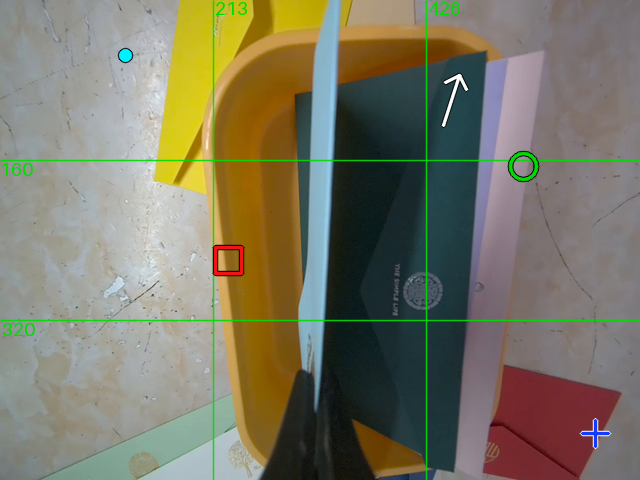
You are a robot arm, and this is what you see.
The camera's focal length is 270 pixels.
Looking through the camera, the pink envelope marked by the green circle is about 133 mm away.
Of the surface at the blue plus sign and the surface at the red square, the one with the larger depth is the surface at the blue plus sign.
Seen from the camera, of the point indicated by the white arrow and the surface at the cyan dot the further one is the surface at the cyan dot.
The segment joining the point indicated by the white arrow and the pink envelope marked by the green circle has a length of 52 mm.
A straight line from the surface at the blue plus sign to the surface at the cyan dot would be 513 mm long.
